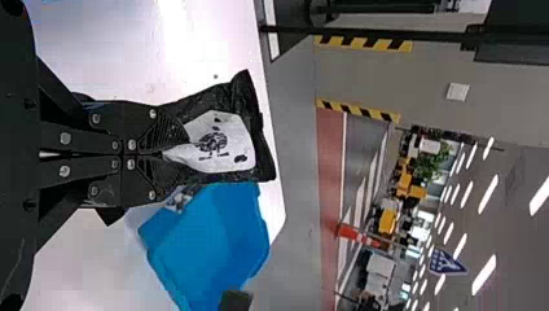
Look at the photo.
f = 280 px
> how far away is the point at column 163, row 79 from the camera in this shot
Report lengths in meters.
Its depth is about 0.404 m.
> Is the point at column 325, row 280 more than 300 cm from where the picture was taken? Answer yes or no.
Yes
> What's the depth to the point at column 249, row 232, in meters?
It's 0.644 m away.
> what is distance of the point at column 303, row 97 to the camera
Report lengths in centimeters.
It's roughly 257.0 cm from the lens.
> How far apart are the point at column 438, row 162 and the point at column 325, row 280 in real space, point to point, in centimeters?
Just about 587.3 cm.
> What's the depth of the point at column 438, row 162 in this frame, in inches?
Roughly 350.2 in.
